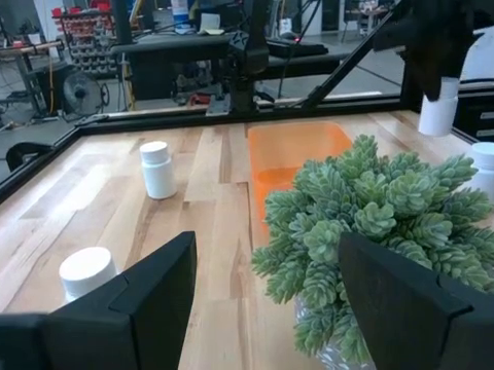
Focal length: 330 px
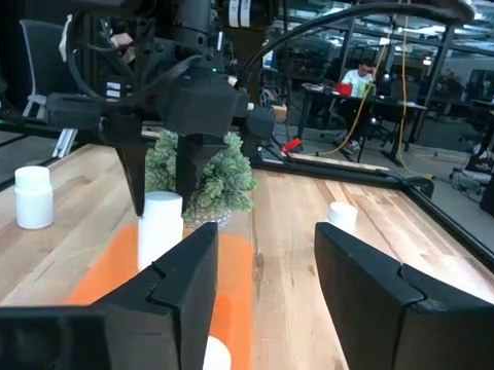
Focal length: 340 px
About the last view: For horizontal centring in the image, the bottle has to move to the right.
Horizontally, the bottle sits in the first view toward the left.
